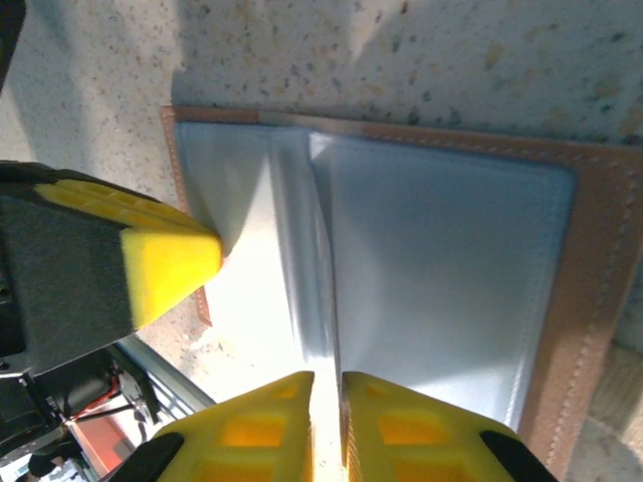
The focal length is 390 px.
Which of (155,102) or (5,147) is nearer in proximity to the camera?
(155,102)

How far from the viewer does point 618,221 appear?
0.07 m

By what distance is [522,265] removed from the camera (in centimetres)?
8.5

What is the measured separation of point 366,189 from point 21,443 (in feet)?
1.39

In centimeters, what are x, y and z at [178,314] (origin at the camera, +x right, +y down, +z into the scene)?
(-9.2, 4.5, 25.0)

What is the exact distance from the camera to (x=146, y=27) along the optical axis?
0.15 meters

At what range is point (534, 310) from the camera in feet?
0.29

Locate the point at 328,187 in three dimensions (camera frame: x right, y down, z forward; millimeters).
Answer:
(1, -17, 114)

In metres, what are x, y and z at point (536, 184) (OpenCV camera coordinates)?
(0.042, -0.012, 0.077)

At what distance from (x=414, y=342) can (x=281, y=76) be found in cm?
8.6

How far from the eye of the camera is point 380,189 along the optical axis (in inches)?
4.02

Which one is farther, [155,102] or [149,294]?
[155,102]

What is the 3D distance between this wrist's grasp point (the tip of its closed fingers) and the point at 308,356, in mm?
70

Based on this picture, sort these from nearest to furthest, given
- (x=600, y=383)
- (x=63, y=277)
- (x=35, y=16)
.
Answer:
(x=600, y=383) < (x=63, y=277) < (x=35, y=16)

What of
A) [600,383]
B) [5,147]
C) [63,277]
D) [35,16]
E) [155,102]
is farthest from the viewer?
[5,147]

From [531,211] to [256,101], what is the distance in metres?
0.09

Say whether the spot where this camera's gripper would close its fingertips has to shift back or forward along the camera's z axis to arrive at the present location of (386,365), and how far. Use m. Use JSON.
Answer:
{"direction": "forward", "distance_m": 0.035}

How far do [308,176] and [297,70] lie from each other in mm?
29

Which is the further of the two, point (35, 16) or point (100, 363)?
point (100, 363)

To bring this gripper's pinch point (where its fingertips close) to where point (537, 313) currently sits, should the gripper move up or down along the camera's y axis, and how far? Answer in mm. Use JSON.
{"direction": "up", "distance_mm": 19}

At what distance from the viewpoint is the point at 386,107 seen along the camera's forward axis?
0.09 meters

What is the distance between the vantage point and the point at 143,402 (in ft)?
1.28

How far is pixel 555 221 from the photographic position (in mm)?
77

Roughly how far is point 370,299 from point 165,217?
0.08 meters

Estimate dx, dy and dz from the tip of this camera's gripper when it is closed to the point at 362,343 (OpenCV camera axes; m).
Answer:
(0.012, -0.002, 0.038)

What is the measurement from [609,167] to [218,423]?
0.268 feet

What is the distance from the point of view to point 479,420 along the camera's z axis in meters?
0.07
